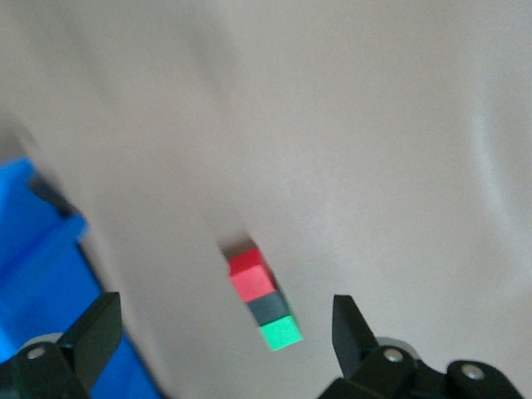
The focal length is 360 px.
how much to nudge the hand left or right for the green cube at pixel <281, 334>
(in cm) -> Right 4.1 centimeters.
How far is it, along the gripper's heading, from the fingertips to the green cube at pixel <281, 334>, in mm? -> 185 millimeters.
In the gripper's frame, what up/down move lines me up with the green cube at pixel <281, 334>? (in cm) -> Down 10.8 centimeters.
